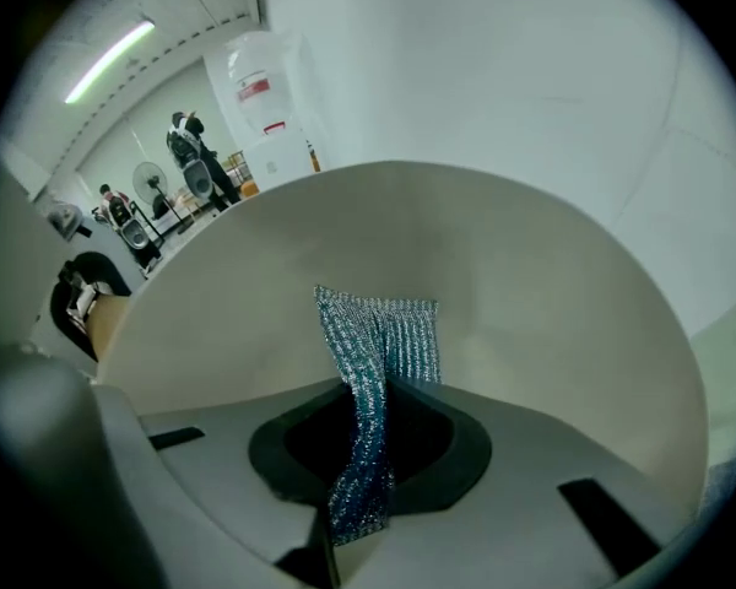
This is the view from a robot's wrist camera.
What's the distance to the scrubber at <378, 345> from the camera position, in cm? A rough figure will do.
approximately 10 centimeters

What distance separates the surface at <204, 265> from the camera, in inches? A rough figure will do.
approximately 5 inches

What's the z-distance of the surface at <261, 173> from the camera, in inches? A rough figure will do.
approximately 30 inches

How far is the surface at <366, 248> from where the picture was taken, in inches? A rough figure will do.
approximately 6 inches

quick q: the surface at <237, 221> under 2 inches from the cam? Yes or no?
no

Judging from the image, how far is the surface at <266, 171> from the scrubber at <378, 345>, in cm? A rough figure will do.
approximately 106 centimeters

